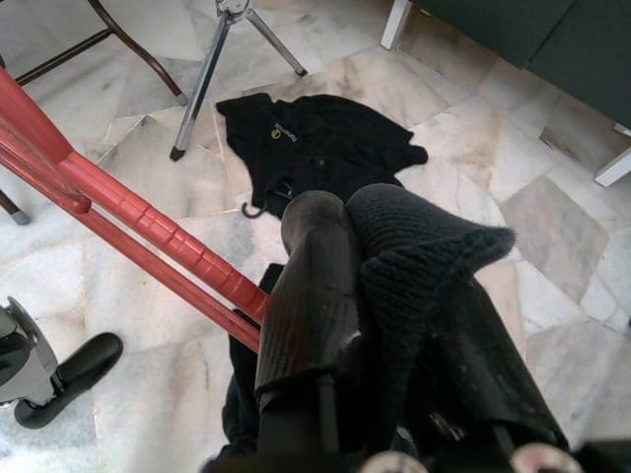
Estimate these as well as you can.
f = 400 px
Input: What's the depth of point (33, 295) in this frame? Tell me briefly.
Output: Depth: 30.6 inches.
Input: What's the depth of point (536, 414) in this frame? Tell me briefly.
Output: Depth: 2.7 inches.
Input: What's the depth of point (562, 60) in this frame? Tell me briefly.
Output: Depth: 35.2 inches.
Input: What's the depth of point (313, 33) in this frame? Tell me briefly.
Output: Depth: 48.1 inches.
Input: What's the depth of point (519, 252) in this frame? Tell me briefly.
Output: Depth: 38.6 inches.
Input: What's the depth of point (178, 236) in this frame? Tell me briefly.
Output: Depth: 7.0 inches.
